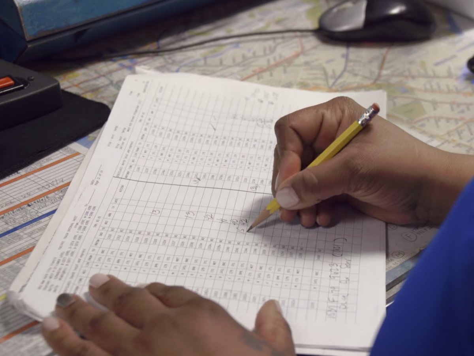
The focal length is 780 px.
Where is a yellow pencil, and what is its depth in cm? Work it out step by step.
Position in the image: (326, 154)
Edge pixels: (247, 231), (377, 105)
Size in pixels = √((377 − 247)² + (231 − 105)²) = 181 px
Real size ≈ 14.5 cm
Depth = focal length × real size ÷ size in pixels = 780 × 14.5 ÷ 181 = 62.5 cm
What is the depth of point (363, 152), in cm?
61.6
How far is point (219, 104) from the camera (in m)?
0.759
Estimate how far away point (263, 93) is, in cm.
77.8
